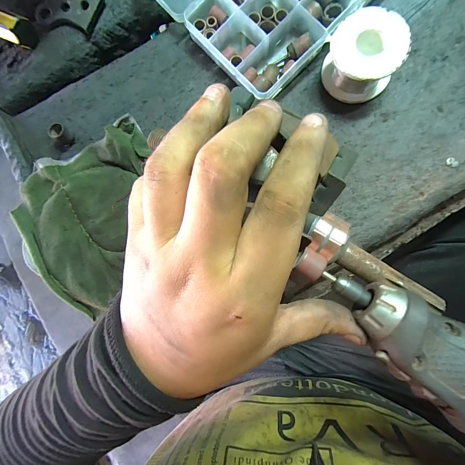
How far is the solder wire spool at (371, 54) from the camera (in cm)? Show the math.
Opposite edges: (395, 11), (333, 98)
Actual size ≈ 8.1 cm
Size in the image = sqrt((395 - 333)^2 + (98 - 11)^2) = 107 px
Focal length ≈ 240 px
Distance from the camera = focal length * actual size / size in the image = 240 * 8.1 / 107 = 18.2 cm
